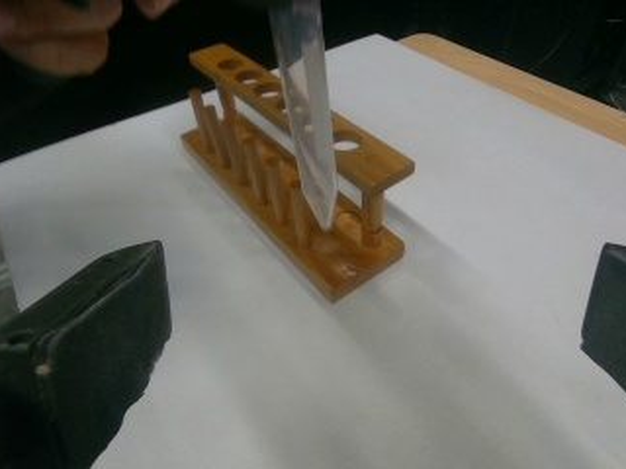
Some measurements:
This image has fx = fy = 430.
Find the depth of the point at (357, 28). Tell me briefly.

Estimated at 1.393 m.

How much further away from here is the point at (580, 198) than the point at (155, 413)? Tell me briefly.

0.098 m more distance.

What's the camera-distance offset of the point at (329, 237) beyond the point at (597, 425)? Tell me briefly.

Roughly 0.089 m farther from the camera.

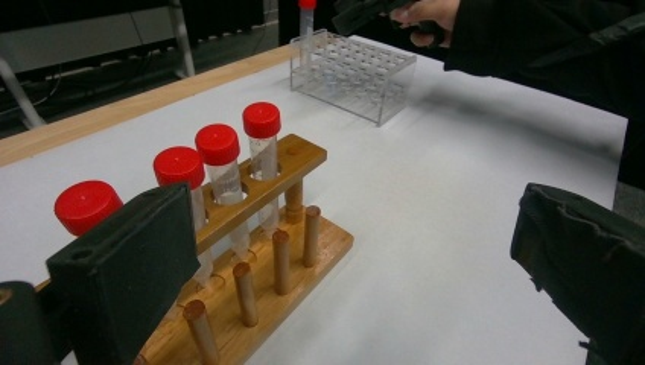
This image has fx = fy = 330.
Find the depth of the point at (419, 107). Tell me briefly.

Estimated at 0.480 m.

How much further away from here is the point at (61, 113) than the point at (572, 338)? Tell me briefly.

1.293 m more distance.

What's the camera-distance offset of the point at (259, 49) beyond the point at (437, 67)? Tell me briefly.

Roughly 1.661 m farther from the camera.

